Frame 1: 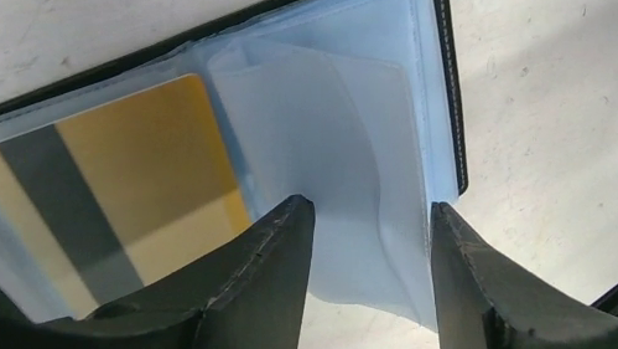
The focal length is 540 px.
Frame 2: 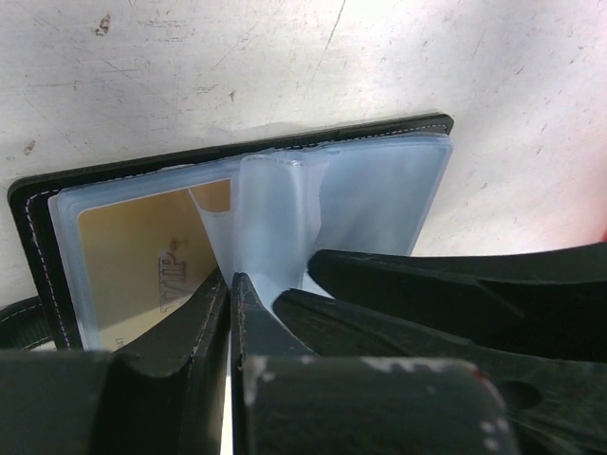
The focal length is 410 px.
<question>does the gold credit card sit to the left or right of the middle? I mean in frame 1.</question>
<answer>left</answer>
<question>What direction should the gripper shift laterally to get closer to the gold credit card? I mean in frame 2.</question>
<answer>left</answer>
